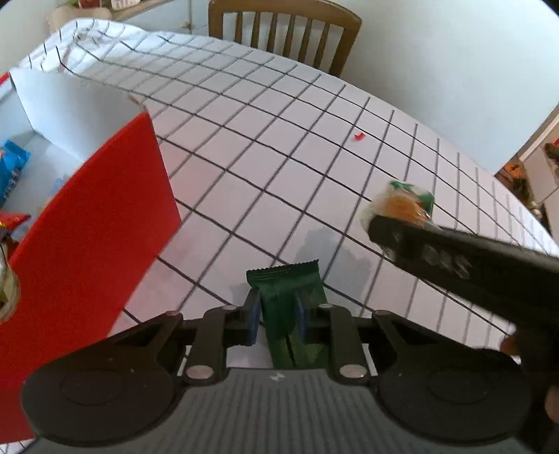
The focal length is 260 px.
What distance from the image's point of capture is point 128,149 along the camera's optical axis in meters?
0.100

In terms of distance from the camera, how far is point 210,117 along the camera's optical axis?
25.0cm

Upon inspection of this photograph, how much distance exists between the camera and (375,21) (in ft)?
2.052

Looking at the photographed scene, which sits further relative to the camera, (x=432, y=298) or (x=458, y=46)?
(x=458, y=46)

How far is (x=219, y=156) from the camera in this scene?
0.228m

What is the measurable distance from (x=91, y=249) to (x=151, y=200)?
0.154 feet

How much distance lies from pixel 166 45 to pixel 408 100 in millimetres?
881

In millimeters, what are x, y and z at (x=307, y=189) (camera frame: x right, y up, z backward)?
(26, 38, -225)

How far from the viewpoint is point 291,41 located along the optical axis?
67.2 centimetres

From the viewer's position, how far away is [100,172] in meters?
0.091

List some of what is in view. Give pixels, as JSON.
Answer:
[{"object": "blue packet", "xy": [11, 168]}, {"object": "red packet", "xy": [11, 222]}, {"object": "dark green snack wrapper", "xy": [292, 300]}]

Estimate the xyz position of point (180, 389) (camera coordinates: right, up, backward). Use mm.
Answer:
(-23, -38, -52)

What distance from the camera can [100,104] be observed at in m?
0.116

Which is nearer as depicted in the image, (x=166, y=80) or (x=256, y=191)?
(x=256, y=191)

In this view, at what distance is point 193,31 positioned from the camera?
0.617m

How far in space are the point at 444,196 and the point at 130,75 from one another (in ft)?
1.437

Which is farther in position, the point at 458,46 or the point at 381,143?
the point at 458,46

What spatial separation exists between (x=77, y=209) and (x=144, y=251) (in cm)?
7.5
